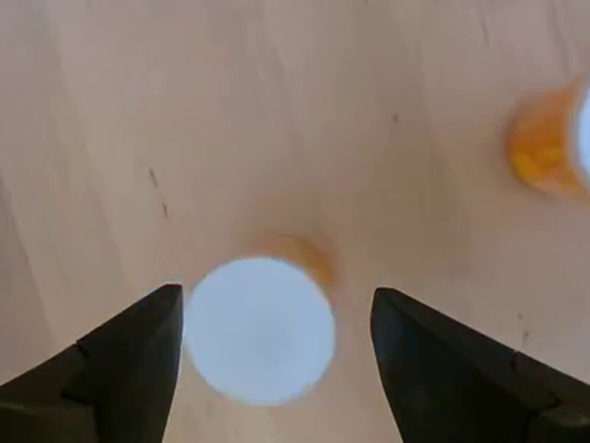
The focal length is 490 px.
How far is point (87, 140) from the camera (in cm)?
22.0
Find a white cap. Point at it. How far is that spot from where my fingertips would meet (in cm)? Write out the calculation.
Where the fingertips would meet: pixel (280, 311), depth ≈ 11.0 cm
White cap: pixel (258, 322), depth ≈ 14.1 cm
Forward = object depth - fingertip depth = 14.1 - 11.0 = 3.1 cm
Right of the fingertips ≈ -0.3 cm
Down from the fingertips ≈ 0.8 cm
Distance = sqrt(forward^2 + right^2 + down^2) = sqrt(3.1^2 + (-0.3)^2 + 0.8^2) = 3.2 cm
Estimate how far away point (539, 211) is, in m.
0.18
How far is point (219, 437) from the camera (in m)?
0.22
